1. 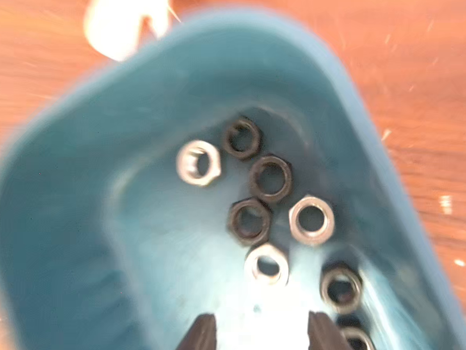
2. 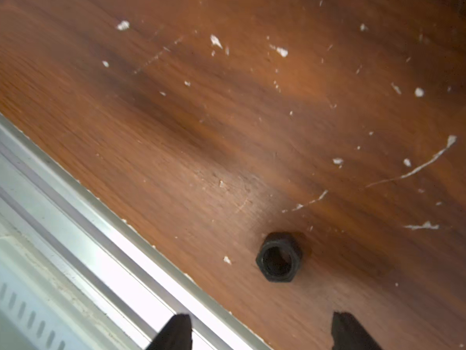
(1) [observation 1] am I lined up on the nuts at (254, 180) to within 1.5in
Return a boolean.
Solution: True
